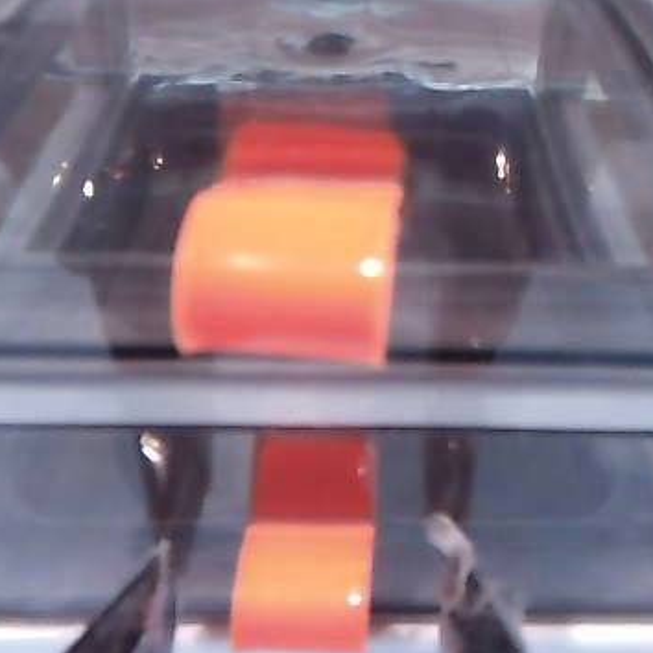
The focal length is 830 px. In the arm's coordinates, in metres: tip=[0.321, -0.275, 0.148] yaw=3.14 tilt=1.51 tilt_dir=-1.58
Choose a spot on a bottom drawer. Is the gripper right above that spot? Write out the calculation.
Bottom drawer: pixel (61, 517)
Where the gripper would land: (308, 584)
Error right in the picture ≈ -0.033 m
Error up in the picture ≈ 0.014 m
Picture right, in the arm's axes = (cos(yaw), sin(yaw)) = (cos(3.14), sin(3.14)) = (-1.000, 0.002)
Picture up, in the arm's axes = (-sin(yaw), cos(yaw)) = (-0.002, -1.000)
Move = error right · picture right + error up · picture up = -0.033 · (-1.000, 0.002) + 0.014 · (-0.002, -1.000) = (0.033, -0.014) m
Goal = tip + move = (0.321, -0.275) + (0.033, -0.014) = (0.354, -0.289) m
Distance to move = √(0.033² + (-0.014)²) = 0.036 m
Lined up (within 0.02 m)? 0.036 ≥ 0.02, so no
